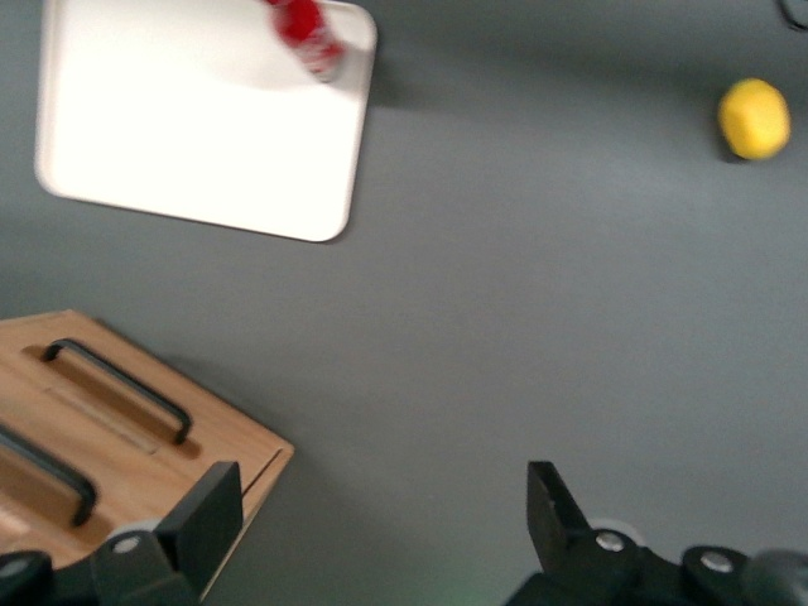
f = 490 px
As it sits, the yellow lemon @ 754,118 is 4.7 centimetres tall.
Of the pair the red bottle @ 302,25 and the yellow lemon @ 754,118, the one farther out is the yellow lemon.
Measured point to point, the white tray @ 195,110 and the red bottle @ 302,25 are 21.4 centimetres apart.
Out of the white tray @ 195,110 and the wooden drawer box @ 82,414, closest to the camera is the wooden drawer box.
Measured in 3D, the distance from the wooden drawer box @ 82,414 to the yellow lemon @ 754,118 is 74.3 centimetres.
